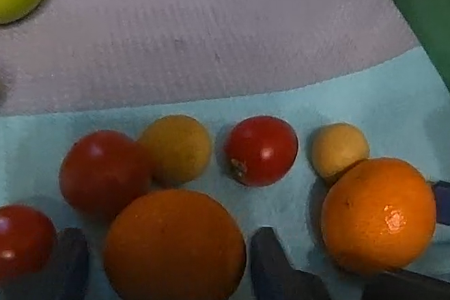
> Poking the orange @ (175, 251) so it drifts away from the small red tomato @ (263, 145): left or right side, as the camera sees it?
right
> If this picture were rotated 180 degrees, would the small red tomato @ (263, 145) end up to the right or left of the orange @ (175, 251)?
left
